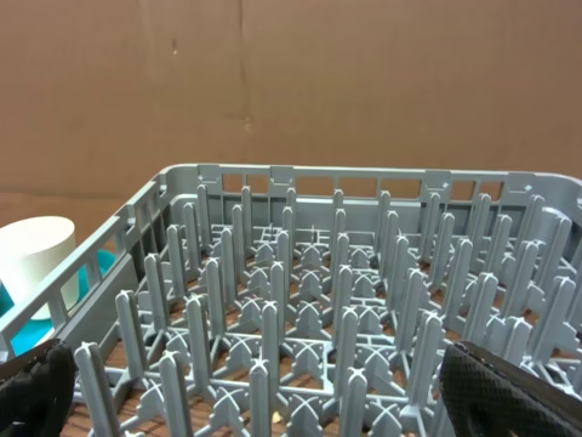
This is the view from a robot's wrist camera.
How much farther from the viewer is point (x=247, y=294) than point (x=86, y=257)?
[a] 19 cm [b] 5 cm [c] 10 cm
c
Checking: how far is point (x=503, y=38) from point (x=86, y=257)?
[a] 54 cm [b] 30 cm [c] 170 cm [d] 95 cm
a
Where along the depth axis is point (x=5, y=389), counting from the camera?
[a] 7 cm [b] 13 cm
a
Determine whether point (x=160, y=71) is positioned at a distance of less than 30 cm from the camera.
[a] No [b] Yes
a
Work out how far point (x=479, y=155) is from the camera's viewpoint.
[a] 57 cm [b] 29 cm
a
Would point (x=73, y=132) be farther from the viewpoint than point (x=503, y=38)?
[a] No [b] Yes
b
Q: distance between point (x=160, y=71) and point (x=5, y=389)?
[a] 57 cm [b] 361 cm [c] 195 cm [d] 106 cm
a
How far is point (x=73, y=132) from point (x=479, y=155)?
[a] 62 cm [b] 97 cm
a
